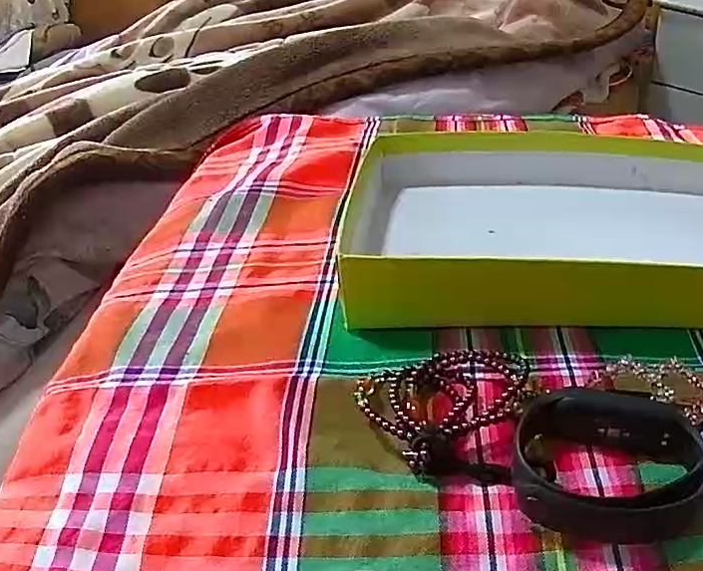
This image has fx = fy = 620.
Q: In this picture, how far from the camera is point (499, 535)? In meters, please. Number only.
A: 0.163
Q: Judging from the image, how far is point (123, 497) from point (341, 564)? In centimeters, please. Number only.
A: 8.2
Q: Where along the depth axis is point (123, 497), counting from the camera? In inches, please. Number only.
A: 7.5
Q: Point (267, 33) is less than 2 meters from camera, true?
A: Yes
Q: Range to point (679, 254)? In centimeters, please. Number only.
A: 27.9
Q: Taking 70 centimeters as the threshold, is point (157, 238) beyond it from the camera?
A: No
